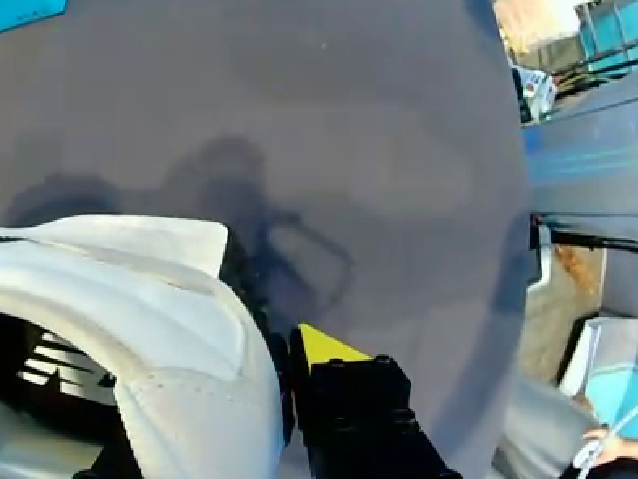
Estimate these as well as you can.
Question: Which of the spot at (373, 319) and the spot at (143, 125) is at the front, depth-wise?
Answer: The spot at (143, 125).

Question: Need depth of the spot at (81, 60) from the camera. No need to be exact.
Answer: About 29 centimetres.

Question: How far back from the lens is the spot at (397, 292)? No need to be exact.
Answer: About 41 centimetres.

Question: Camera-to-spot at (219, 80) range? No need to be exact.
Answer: About 33 centimetres.

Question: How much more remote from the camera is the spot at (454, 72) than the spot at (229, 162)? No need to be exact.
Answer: About 6 centimetres.

